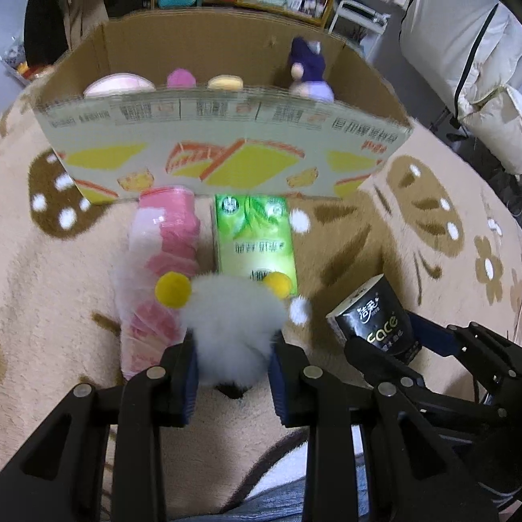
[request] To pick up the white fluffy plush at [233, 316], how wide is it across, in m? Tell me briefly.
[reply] The span of the white fluffy plush at [233, 316] from edge to edge is 0.039 m.
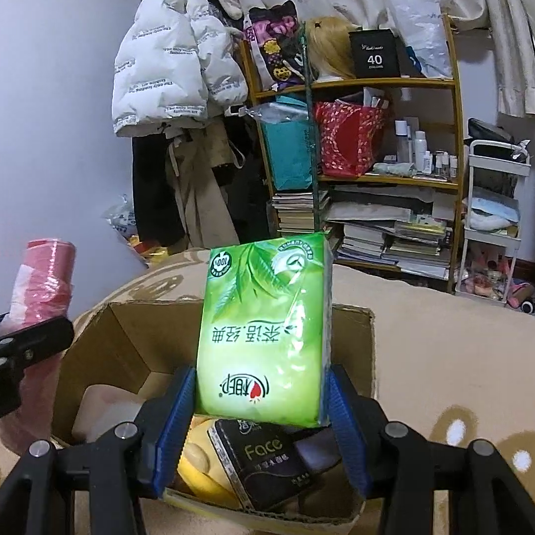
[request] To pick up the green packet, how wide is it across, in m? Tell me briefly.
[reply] The span of the green packet from edge to edge is 0.050 m.
